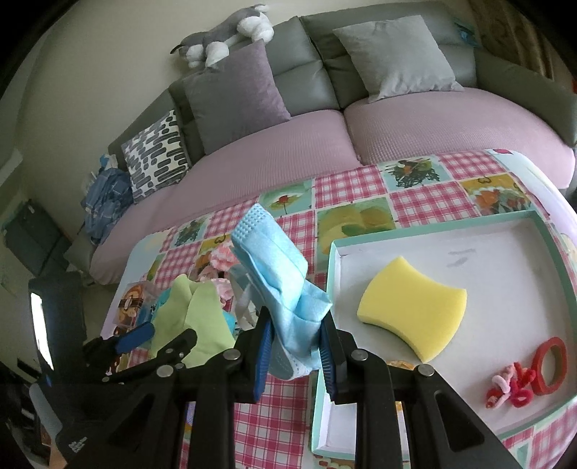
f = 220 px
- How far does the camera sit from the sofa seen at (288,144)?
A: 23.1 inches B: 37.9 inches
- A
- Depth to the yellow sponge seen at (411,310), please.
A: 6.7 inches B: 4.8 inches C: 9.4 inches
- A
- Measure pixel (235,353) to the light blue face mask seen at (277,267), straight line.
A: 1.3 inches B: 2.5 inches C: 1.8 inches
- C
- Pixel (229,195) or the light blue face mask seen at (277,267): which one is nearer the camera?
A: the light blue face mask seen at (277,267) B: pixel (229,195)
- A
- camera-to-pixel (190,178) minus camera-to-pixel (235,353)?
A: 27.5 inches B: 13.8 inches
- A
- In terms of distance from the camera, by what margin does pixel (259,191) exceed pixel (268,354)?
A: 29.1 inches B: 15.4 inches C: 4.3 inches D: 8.1 inches
- B
- Taking 50 inches as the threshold, is pixel (124,249) beyond it from the camera?
A: No B: Yes
- A
